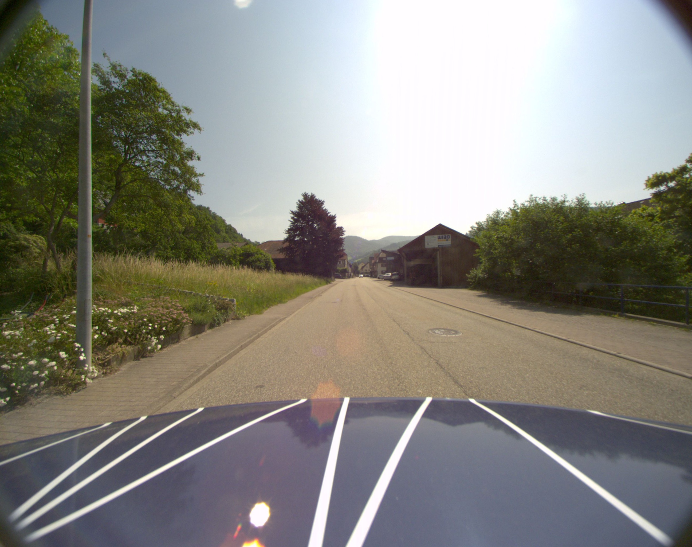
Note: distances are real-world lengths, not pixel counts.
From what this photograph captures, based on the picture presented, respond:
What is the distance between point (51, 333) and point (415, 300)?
14209 mm

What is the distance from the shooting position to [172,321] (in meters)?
5.08

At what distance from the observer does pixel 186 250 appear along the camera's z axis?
72.1ft

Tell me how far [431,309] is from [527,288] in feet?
24.2

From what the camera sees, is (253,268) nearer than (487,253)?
No

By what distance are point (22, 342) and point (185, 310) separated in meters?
2.64

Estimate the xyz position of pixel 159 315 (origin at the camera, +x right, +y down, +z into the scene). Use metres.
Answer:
(-4.27, 0.88, 5.53)

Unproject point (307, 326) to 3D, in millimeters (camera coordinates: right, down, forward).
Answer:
(-1271, 1629, 7854)

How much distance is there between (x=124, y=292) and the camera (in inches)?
263

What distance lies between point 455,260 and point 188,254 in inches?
1143

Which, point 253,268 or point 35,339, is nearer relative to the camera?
point 35,339

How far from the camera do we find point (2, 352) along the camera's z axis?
3.63 metres

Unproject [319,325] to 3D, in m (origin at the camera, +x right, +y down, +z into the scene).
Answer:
(-0.91, 1.62, 8.05)

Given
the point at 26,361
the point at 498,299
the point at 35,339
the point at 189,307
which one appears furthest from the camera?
the point at 498,299

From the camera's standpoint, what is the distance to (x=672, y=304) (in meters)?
10.1

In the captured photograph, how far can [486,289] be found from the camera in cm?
2239

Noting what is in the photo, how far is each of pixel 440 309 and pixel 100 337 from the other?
434 inches

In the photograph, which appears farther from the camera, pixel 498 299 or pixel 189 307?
pixel 498 299

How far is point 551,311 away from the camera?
10.6 metres

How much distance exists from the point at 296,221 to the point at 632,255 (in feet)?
113

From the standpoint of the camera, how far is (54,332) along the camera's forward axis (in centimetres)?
413

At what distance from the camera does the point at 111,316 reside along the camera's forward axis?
17.1 ft

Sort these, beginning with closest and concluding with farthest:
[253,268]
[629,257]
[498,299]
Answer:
[629,257] → [498,299] → [253,268]
